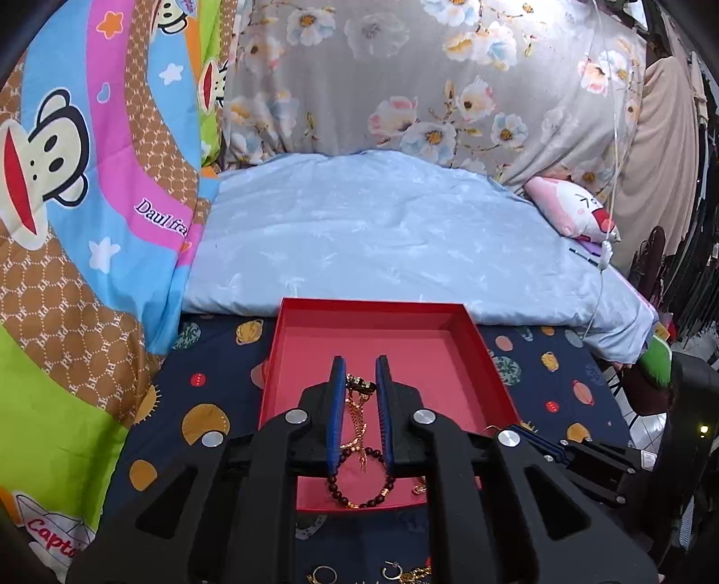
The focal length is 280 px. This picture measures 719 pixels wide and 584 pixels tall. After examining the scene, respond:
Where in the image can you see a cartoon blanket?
(90,225)

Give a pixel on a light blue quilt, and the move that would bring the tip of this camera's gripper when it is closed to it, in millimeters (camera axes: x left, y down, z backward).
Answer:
[382,238], offset (-43, -135, -383)

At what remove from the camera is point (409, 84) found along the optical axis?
76.7 cm

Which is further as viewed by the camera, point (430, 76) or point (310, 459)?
point (430, 76)

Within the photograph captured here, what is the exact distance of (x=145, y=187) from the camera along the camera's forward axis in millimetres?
363

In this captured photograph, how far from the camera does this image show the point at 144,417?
0.703 feet

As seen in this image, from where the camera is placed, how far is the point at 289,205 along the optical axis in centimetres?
59.3

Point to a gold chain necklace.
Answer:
(357, 416)

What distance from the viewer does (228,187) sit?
65.4cm

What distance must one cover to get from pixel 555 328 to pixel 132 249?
2.374 feet

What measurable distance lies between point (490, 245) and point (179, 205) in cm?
65.5

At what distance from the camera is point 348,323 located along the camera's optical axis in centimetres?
35.7

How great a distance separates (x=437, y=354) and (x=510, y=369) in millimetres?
112

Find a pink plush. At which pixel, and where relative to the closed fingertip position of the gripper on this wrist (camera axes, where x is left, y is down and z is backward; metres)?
(571,211), offset (-0.774, -0.328, -0.632)

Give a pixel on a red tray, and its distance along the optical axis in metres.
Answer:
[450,360], 0.339 metres

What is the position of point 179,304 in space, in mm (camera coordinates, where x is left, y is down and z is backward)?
(246, 17, -321)

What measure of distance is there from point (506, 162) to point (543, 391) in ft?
3.322

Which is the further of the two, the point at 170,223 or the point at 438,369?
the point at 170,223

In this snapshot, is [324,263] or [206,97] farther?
[206,97]

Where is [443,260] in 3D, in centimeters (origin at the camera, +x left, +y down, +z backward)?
(-15.0, -5.6, -48.0)

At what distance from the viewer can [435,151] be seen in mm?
971

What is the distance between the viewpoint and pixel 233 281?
0.360 metres
